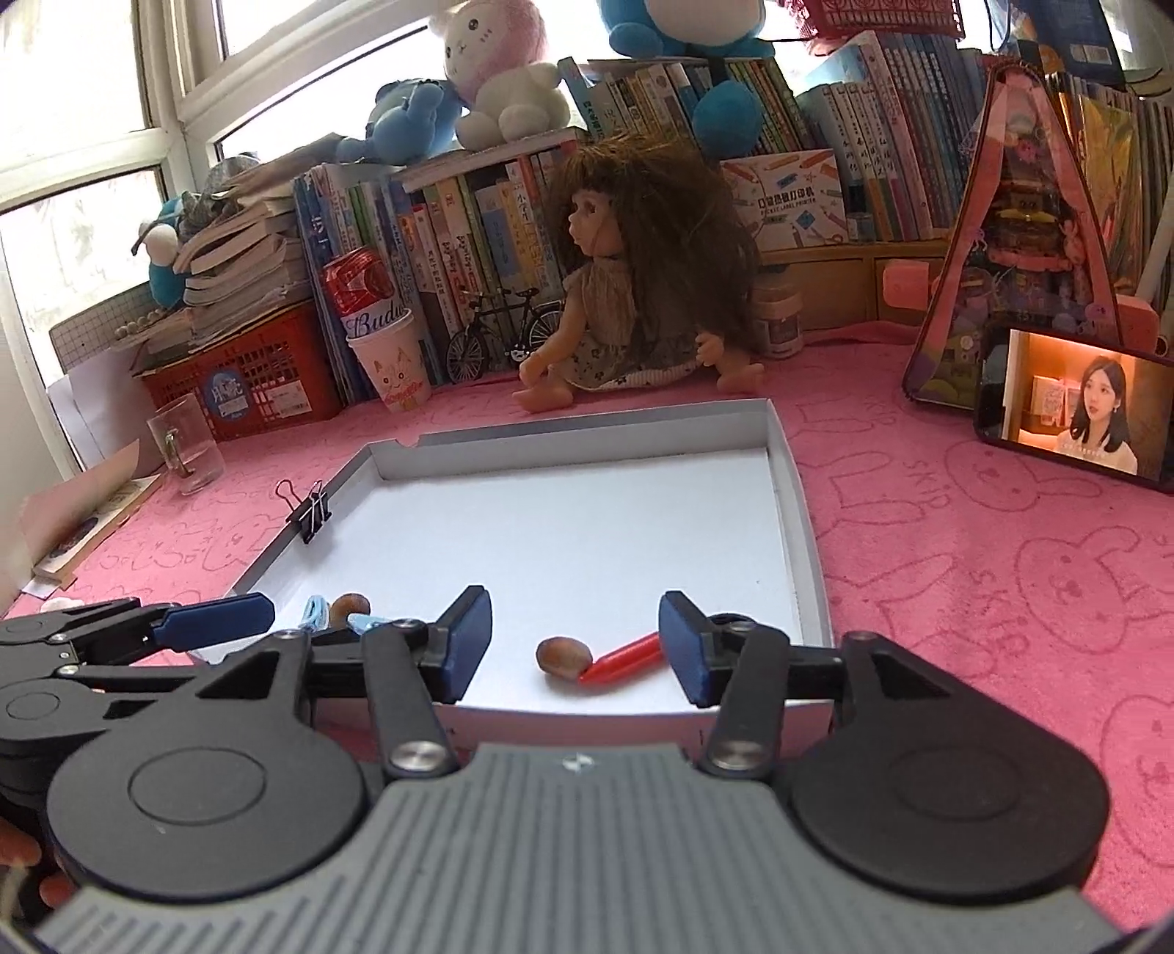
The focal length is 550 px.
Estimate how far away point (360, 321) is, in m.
0.51
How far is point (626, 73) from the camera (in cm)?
47.3
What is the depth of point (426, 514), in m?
0.36
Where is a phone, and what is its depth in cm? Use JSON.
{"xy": [1041, 409], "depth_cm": 25.0}
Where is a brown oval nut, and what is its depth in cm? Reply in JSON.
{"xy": [564, 657], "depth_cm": 21.1}
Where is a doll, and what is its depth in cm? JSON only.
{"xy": [658, 253], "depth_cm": 39.6}
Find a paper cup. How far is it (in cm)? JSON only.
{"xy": [389, 356], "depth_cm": 53.7}
